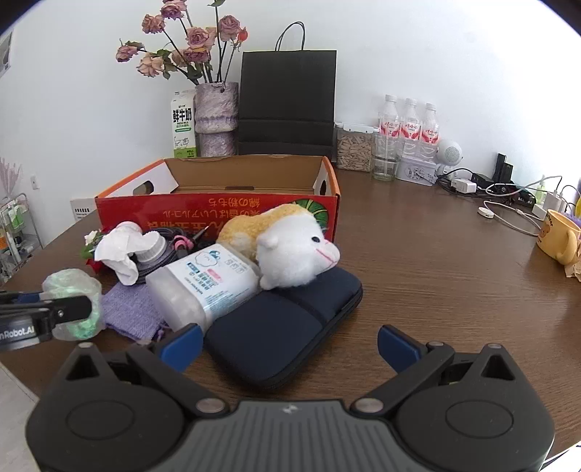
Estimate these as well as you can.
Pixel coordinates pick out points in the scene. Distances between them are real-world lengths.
### Estimate the distance that separates point [305, 118] and point [154, 295].
59.7cm

### Which one's nearer, point [69, 285] or point [479, 368]?
point [479, 368]

### Which one is less deep in the scene, point [404, 266] or point [157, 109]?
point [404, 266]

### I want to know how far point [69, 285] is from point [404, 266].
34.6cm

